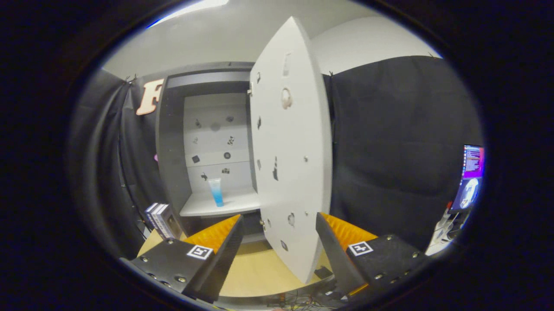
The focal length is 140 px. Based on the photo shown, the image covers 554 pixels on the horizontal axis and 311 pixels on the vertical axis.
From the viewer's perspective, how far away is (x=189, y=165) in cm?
25.1

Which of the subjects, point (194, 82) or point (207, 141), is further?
point (207, 141)

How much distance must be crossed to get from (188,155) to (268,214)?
0.209m

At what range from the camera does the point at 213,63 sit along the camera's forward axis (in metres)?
0.199

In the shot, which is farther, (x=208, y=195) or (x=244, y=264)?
(x=208, y=195)

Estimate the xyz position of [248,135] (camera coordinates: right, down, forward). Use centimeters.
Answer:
(-6.7, -6.2, 28.9)

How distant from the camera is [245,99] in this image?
11.32 inches

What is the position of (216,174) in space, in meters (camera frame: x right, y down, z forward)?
(-0.134, 0.032, 0.275)

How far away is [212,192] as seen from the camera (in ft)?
0.646

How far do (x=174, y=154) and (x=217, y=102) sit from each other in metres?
0.160

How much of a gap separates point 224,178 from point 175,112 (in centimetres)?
18.5

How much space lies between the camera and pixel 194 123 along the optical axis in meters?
0.250

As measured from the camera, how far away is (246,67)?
0.195 metres

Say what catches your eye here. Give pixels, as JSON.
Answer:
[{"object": "lit monitor", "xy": [471, 177]}, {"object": "black cloth wall", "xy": [390, 151]}, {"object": "pale wooden table", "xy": [259, 270]}, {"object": "ceiling light", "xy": [194, 8]}]

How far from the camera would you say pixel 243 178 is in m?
0.297

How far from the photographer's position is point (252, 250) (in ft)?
0.737

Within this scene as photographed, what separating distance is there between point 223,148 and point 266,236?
21.3cm

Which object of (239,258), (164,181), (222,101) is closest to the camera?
(164,181)
